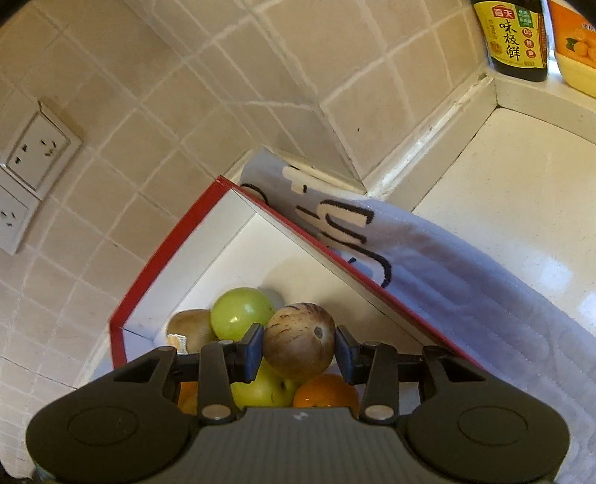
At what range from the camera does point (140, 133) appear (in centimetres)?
25.3

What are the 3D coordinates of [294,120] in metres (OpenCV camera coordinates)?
(-0.005, -0.113, 0.200)

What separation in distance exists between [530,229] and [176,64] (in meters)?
0.39

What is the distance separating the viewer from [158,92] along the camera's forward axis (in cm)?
23.9

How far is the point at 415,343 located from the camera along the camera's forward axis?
163mm

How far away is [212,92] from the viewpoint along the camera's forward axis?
273 millimetres

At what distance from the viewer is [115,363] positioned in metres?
0.23

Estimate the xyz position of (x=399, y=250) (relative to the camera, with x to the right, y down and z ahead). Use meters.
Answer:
(0.071, -0.010, 0.193)

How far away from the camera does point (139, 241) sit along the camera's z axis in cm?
31.8

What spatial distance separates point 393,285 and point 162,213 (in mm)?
285

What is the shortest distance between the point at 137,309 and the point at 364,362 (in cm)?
28.4

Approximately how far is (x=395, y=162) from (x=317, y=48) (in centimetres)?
11.5

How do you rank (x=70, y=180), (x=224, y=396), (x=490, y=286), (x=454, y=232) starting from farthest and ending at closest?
(x=70, y=180) → (x=454, y=232) → (x=490, y=286) → (x=224, y=396)

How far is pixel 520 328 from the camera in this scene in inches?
4.80

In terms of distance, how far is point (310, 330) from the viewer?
123 mm

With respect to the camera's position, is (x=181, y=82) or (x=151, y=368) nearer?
(x=151, y=368)

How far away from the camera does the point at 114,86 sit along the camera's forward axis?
0.672ft

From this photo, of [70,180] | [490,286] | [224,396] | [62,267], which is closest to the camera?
[224,396]

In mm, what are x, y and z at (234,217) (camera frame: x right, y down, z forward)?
(-73, -50, 301)

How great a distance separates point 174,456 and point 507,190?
278 mm

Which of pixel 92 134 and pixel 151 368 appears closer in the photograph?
pixel 151 368

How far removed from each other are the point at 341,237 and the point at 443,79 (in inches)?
7.08

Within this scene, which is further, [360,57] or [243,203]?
[243,203]
